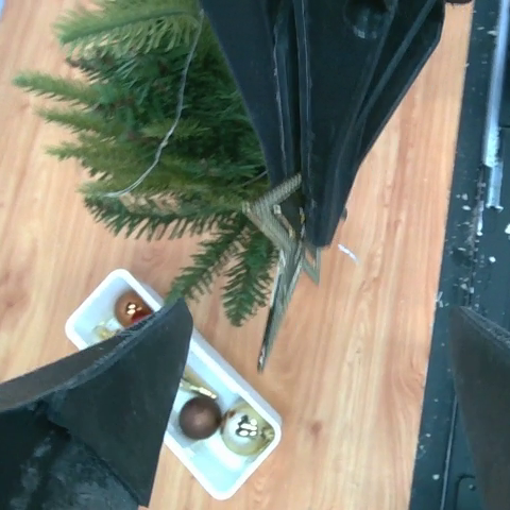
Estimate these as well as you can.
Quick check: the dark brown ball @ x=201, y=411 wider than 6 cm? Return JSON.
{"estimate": false}
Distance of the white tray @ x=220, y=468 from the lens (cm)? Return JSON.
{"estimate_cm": 50.8}
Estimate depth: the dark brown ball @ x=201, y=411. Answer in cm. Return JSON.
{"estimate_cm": 50.6}
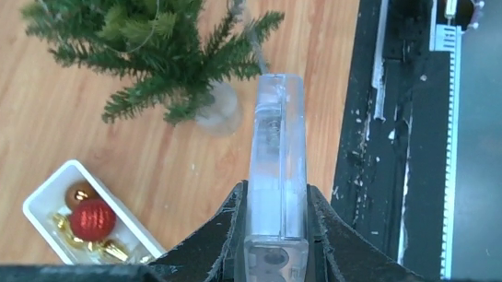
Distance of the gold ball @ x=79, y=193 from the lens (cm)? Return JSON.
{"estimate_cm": 56.4}
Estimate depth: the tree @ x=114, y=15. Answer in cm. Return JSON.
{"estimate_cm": 30.3}
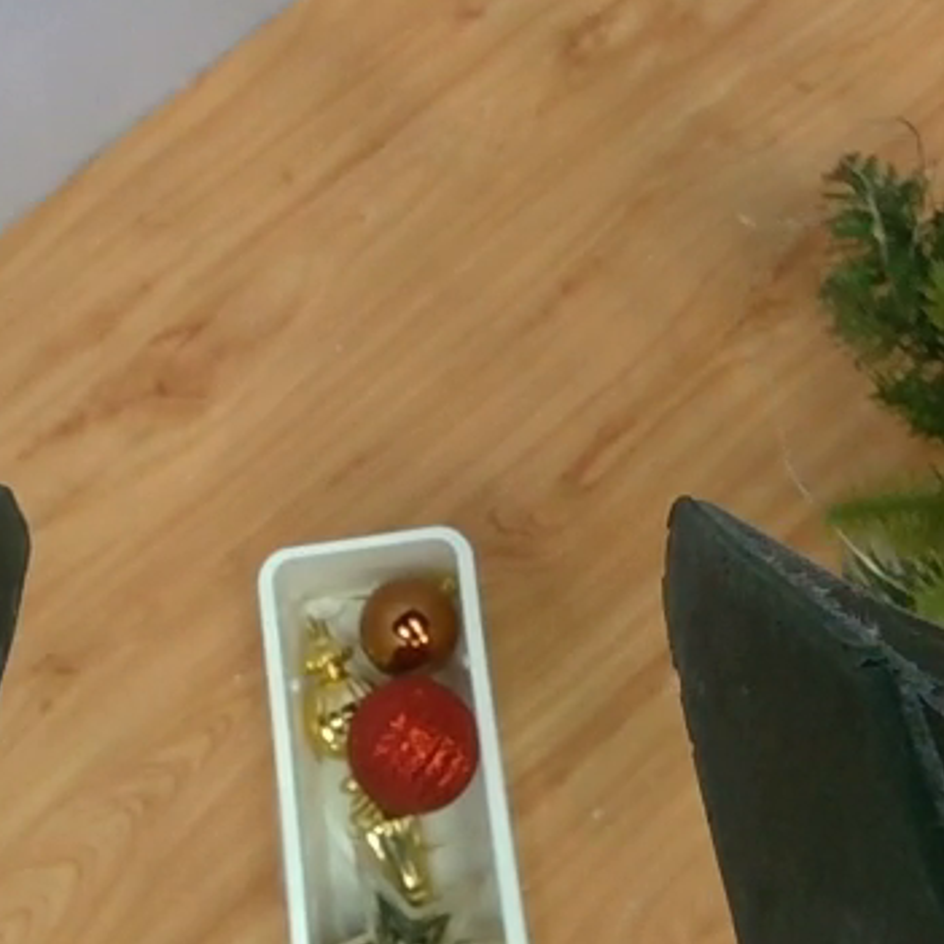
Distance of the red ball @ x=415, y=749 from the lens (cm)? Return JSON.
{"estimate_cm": 48.4}
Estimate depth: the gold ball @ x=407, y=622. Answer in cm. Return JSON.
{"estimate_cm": 53.5}
